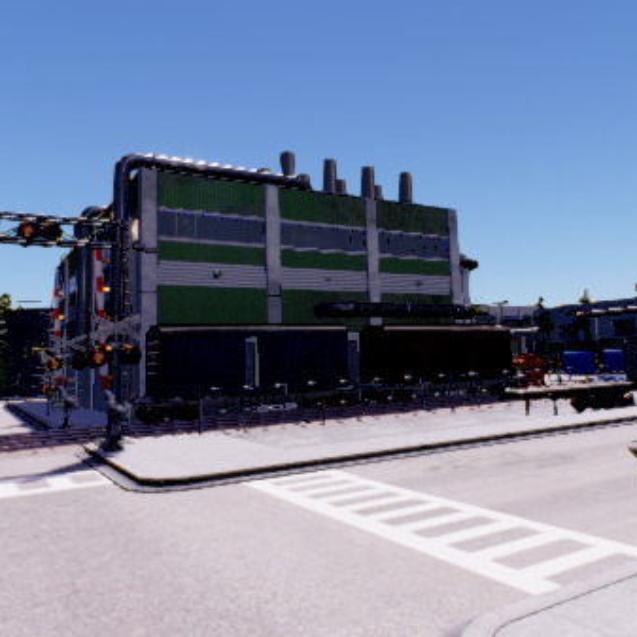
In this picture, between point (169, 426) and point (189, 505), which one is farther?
point (169, 426)

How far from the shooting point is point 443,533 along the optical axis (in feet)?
36.9

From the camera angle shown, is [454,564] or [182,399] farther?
[182,399]

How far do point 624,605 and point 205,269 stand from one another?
33481mm

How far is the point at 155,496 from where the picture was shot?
1607 centimetres

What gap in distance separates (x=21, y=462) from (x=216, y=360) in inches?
436

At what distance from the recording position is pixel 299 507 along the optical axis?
45.8 ft

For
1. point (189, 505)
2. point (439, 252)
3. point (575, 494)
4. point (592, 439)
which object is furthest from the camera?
point (439, 252)

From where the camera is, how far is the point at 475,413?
111 ft

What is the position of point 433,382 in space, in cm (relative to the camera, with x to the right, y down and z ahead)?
(764, 414, 3960)

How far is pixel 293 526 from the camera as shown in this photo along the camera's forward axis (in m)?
12.4

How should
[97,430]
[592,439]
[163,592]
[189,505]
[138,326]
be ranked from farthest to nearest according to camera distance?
[138,326] > [97,430] > [592,439] > [189,505] > [163,592]

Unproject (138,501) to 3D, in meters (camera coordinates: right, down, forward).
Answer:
(-4.34, 4.44, 15.49)

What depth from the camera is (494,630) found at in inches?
259

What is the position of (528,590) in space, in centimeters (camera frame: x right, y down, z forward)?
(288, 369, 835)

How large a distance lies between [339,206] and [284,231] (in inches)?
192

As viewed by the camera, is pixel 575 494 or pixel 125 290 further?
pixel 125 290

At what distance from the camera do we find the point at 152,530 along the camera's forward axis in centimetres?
1272

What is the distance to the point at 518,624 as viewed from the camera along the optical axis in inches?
265

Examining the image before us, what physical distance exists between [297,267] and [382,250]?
7.46 metres

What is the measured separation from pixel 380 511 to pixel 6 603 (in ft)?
23.0

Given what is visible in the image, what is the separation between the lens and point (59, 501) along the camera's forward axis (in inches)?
631

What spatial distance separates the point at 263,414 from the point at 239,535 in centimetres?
2229
